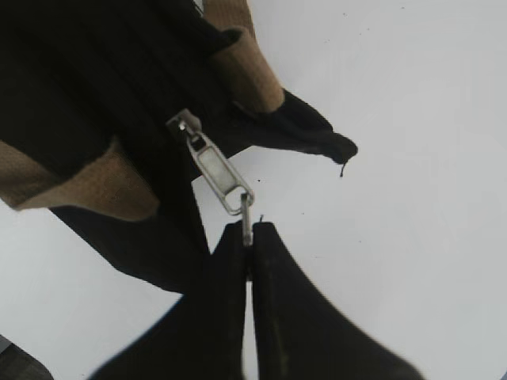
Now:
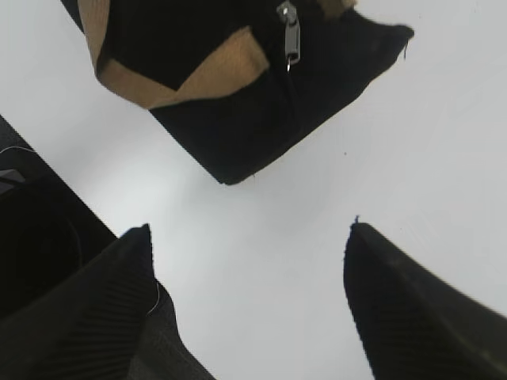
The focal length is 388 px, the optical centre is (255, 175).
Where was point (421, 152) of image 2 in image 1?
[337, 169]
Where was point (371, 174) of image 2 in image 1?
[283, 197]
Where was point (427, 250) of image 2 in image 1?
[340, 271]
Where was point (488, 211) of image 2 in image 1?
[400, 225]
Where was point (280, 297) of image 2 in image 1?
hidden
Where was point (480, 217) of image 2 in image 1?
[392, 232]
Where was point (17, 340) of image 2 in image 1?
on the gripper
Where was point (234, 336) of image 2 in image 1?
out of view
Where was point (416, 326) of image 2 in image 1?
on the gripper
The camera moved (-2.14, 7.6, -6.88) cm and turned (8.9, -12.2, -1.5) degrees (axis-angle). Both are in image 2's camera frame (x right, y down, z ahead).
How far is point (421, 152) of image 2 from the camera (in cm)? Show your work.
In image 1: (337, 169)
Lens distortion: small
Corrected for the turn = (337, 169) rotated by (-8.9, 12.2, 1.5) degrees = (430, 235)
Shift in y = 235 - 152 = 83 px
Pixels from centre = 235 - 175 = 60 px
Depth = (focal length * move down - pixels from centre * move ahead) / shift = (388 * 7.6 - 60 * (-6.88)) / 83 = (2948.8 - (-412.8)) / 83 = 3361.6 / 83 = 40.5 cm
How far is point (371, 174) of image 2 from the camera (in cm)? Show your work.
In image 1: (283, 197)
Lens distortion: small
Corrected for the turn = (283, 197) rotated by (-8.9, 12.2, 1.5) degrees = (369, 263)
Shift in y = 263 - 174 = 89 px
Pixels from centre = 263 - 175 = 88 px
Depth = (focal length * move down - pixels from centre * move ahead) / shift = (388 * 7.6 - 88 * (-6.88)) / 89 = (2948.8 - (-605.44)) / 89 = 3554.24 / 89 = 39.9 cm
